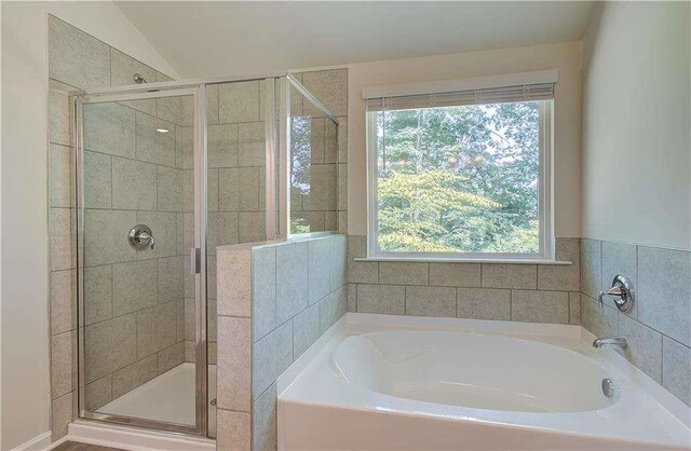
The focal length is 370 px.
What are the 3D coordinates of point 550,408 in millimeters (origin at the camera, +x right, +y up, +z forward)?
(1101, -985, 1977)

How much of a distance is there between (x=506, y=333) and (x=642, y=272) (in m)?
0.93

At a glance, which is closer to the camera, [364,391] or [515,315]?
[364,391]

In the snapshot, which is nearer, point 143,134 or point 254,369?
point 254,369

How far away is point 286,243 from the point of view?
62.0 inches

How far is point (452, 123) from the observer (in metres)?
2.37

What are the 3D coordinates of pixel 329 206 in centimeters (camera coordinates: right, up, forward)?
(-10, 12, 238)

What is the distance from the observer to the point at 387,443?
135 cm

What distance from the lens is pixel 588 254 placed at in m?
2.02

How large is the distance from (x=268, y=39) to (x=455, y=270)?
6.19 feet

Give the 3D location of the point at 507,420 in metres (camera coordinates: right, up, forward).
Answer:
(0.56, -0.67, 1.27)

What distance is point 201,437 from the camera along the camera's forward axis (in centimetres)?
170

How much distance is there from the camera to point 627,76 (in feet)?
5.27

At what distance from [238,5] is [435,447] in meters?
2.41

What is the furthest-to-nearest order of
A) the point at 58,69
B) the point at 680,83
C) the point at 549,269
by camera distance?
the point at 549,269 > the point at 58,69 > the point at 680,83

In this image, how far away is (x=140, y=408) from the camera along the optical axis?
2051 mm

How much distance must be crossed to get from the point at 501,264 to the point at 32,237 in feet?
8.23

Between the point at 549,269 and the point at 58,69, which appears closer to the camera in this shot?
the point at 58,69

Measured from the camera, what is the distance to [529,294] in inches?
88.0

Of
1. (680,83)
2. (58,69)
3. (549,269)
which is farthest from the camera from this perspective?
(549,269)

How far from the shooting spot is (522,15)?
6.57 feet

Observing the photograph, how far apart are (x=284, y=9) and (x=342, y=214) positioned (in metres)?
1.28

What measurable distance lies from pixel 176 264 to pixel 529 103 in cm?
239
